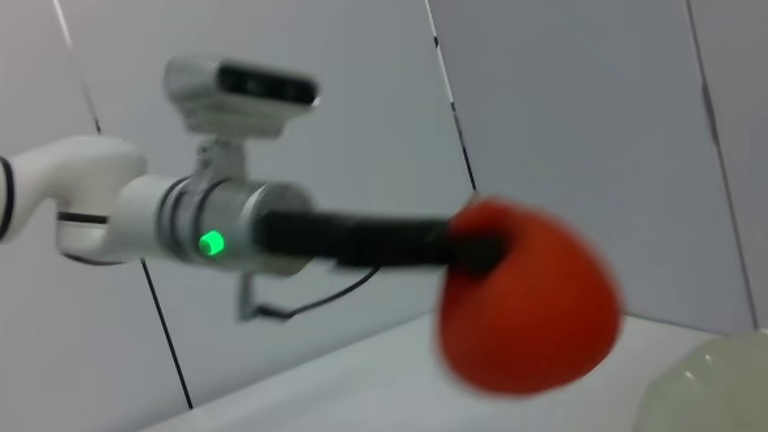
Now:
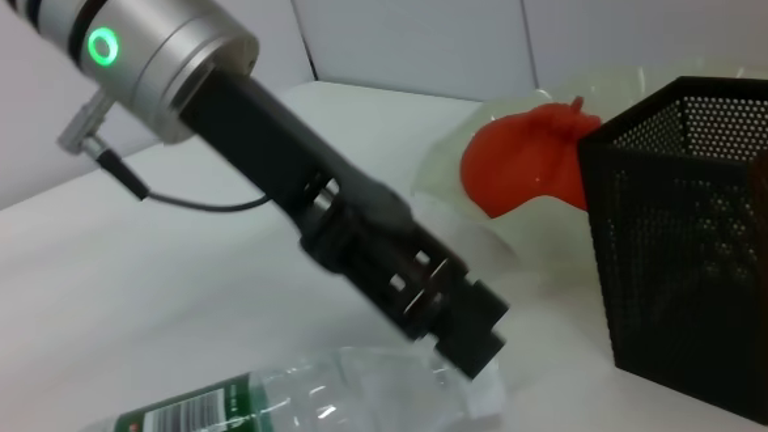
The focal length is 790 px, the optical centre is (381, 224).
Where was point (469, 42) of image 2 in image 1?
[674, 271]
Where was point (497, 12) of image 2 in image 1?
[708, 245]
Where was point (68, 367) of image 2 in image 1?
out of view
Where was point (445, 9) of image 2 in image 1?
[648, 237]
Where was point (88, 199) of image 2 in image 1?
[280, 404]
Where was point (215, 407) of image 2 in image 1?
out of view
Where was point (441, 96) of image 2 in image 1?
[640, 321]
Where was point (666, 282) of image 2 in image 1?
out of view
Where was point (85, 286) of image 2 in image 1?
out of view
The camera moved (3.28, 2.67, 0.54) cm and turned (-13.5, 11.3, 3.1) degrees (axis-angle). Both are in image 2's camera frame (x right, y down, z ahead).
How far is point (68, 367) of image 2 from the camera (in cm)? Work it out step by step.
Same point in image 1: out of view, so can't triangulate
Estimated depth ≈ 49.0 cm
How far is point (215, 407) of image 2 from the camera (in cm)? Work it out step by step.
Same point in image 1: out of view, so can't triangulate
Estimated depth ≈ 31.1 cm
